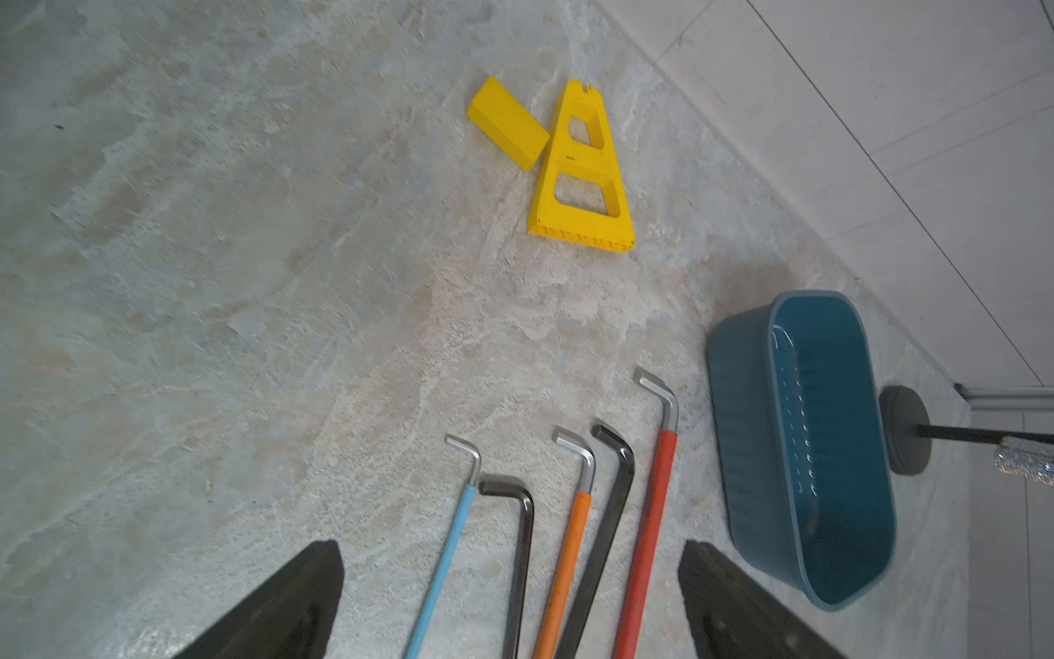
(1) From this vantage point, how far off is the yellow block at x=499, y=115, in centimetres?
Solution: 27 cm
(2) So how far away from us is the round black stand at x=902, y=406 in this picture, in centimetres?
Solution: 49 cm
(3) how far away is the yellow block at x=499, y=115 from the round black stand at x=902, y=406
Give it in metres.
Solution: 0.62 m
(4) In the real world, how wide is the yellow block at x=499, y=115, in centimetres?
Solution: 3 cm
